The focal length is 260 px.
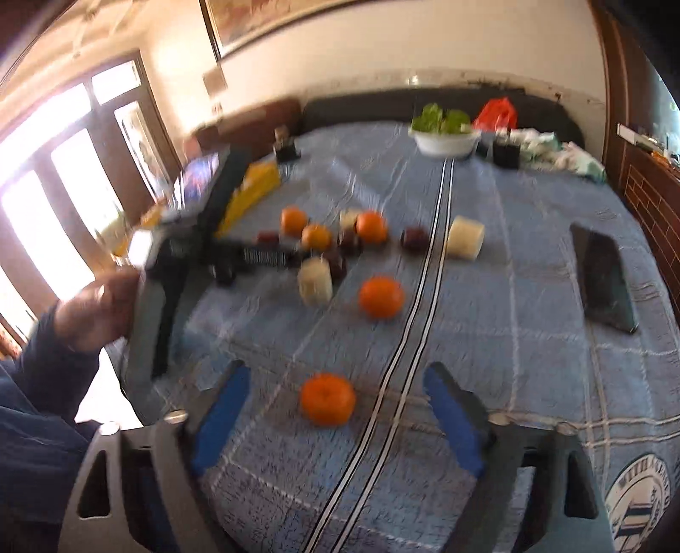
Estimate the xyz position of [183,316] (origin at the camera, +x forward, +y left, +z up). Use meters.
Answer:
(0.197, 0.132, -0.020)

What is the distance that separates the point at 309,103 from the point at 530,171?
1.76 m

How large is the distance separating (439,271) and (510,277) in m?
0.07

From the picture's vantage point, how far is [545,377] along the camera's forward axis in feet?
0.44

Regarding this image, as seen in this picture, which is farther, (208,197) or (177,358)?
(177,358)

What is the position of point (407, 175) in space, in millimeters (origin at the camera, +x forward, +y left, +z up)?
(403, -122, 203)

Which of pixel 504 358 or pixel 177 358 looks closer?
pixel 504 358

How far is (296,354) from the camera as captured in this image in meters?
0.20

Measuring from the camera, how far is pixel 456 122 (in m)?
0.41

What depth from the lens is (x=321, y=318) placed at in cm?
22.4

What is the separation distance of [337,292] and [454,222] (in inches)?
5.44

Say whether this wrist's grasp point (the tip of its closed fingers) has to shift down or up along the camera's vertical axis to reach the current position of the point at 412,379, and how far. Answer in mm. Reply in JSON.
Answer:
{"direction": "down", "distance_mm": 22}

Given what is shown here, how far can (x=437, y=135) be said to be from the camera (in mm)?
420

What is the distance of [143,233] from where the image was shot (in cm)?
16.7

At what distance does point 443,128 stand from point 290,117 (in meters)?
1.73

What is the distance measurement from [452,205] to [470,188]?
2.78 inches

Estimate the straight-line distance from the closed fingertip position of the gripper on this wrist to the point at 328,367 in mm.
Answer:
59

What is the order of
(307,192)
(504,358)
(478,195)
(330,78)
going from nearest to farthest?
(504,358), (478,195), (307,192), (330,78)

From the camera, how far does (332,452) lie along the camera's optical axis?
5.59 inches

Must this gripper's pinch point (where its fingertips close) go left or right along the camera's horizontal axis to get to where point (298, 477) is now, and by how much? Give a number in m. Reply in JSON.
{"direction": "left", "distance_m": 0.025}

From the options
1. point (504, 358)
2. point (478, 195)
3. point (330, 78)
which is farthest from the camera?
point (330, 78)

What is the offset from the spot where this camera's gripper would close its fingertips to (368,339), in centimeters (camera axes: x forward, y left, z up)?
(6.9, -2.4, 0.1)

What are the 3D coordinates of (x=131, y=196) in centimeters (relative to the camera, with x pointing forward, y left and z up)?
(231.1, 252.6, 119.9)

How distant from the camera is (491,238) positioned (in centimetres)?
25.0

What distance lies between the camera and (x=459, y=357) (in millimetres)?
169

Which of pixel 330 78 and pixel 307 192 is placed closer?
pixel 307 192

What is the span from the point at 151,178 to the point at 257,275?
138.17 inches
